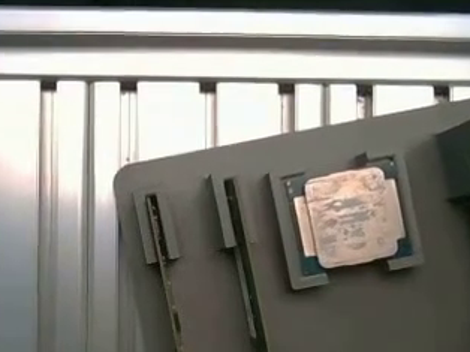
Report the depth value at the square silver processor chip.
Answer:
About 27.5 cm.
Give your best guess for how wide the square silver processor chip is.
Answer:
About 4.3 cm.
